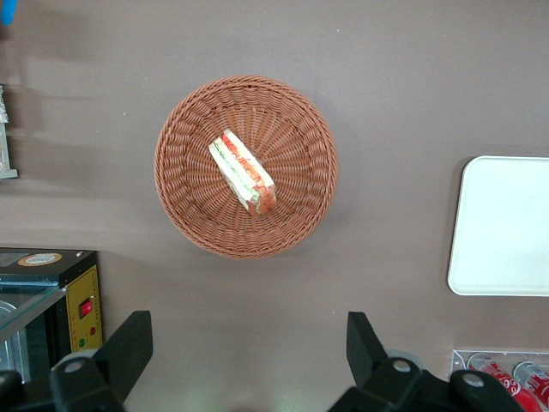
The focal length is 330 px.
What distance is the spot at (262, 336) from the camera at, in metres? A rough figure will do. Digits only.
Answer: 0.65
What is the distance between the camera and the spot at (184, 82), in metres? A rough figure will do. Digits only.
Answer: 0.56
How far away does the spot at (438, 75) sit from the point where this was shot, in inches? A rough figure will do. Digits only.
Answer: 22
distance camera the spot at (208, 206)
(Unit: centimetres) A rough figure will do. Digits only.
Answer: 59
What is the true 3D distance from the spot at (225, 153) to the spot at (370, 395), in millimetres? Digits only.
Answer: 476
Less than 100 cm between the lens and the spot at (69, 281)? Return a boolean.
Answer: true
